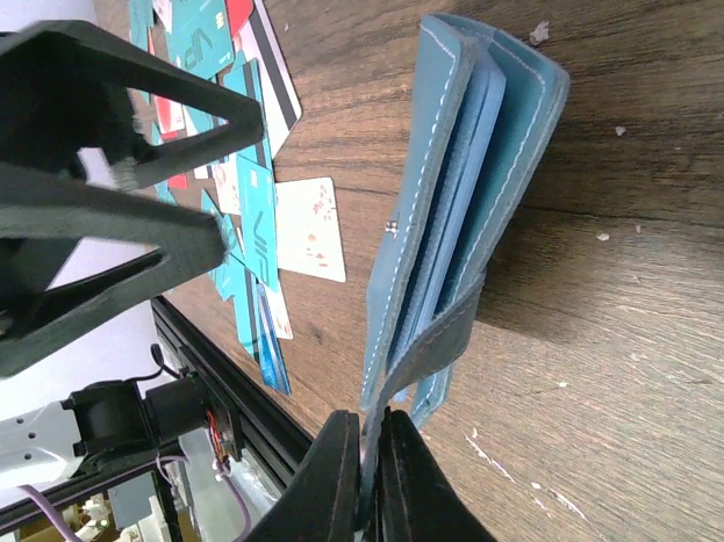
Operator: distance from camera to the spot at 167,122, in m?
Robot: Somewhere near 0.435 m.
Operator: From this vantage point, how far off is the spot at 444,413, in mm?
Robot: 194 mm.
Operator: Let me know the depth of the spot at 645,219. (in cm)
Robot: Its depth is about 11.2 cm.
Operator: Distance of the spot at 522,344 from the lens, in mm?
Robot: The camera is 152 mm from the spot at 522,344.
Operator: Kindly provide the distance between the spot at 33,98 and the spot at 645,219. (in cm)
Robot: Close to 19.3 cm.
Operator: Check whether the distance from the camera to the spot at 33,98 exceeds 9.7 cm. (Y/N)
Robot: Y
